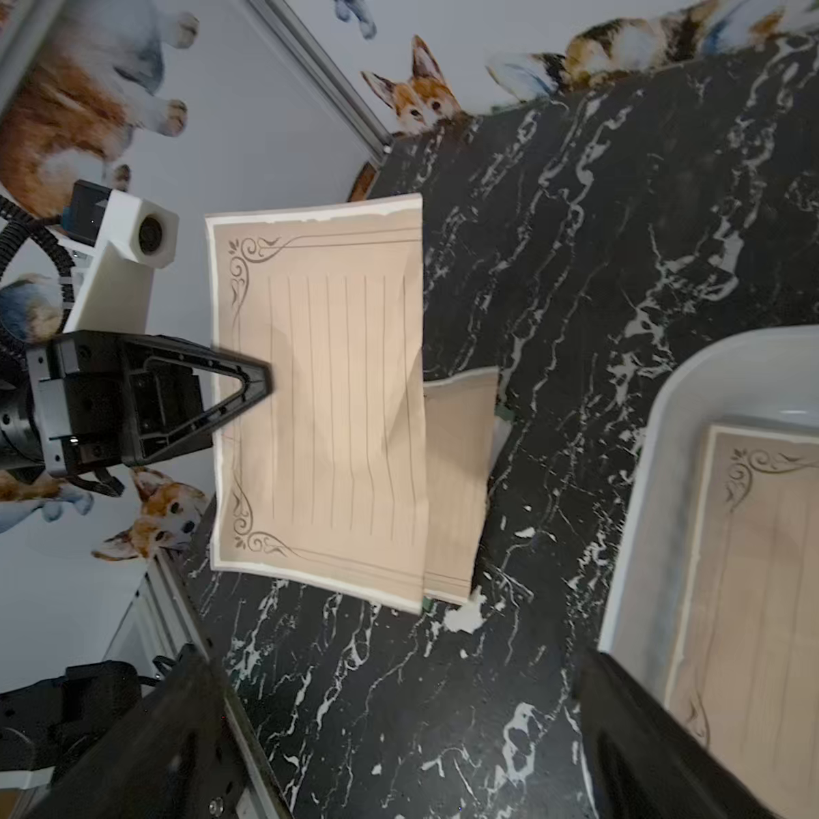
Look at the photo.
Question: am I lined up on the tan ruled stationery paper seen at (x=319, y=271) to within 3 cm
Answer: No

Question: Determine if the end effector, advanced 20 cm along its pointing direction, would still be short of the tan ruled stationery paper seen at (x=319, y=271).
Answer: No

